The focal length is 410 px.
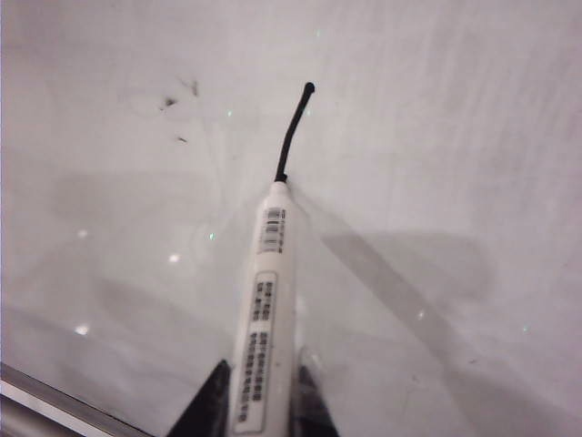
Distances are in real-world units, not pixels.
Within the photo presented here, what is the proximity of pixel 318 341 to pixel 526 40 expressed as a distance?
15.3 centimetres

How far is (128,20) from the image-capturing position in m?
0.176

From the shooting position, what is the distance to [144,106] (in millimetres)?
190

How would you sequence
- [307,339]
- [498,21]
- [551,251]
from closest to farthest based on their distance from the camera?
[498,21]
[551,251]
[307,339]

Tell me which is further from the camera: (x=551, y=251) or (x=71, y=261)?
(x=71, y=261)

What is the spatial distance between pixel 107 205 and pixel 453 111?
0.175m

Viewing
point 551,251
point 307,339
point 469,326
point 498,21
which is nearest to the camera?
point 498,21

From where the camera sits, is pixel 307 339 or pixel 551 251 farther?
pixel 307 339

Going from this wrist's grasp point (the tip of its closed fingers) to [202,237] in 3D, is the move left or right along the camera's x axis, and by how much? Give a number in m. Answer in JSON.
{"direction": "left", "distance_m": 0.038}

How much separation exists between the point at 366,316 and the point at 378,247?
36 mm

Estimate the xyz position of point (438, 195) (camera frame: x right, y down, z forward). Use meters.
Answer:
(0.055, -0.008, 0.159)

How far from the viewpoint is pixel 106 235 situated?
0.229 meters

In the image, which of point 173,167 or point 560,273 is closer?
point 560,273

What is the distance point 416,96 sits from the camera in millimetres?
148

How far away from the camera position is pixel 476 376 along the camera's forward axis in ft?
0.599

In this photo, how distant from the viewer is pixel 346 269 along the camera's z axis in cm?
18.5

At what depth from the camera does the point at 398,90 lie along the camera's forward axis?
0.491 ft

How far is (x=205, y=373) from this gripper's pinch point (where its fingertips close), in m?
0.165

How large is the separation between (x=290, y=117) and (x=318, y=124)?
0.012 metres

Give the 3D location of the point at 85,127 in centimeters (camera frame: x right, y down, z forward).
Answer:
(-10.5, -4.5, 20.6)

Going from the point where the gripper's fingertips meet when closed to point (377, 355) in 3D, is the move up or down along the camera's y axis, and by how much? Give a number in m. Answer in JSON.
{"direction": "down", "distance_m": 0.028}

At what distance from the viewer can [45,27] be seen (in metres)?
0.192

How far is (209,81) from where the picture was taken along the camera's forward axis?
0.570ft

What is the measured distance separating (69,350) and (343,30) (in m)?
0.269

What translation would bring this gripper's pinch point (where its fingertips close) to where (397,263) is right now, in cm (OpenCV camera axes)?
(5.2, -1.8, 7.9)

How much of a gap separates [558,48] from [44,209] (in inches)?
10.12

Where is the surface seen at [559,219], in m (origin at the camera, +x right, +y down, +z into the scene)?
(0.093, 0.001, 0.147)
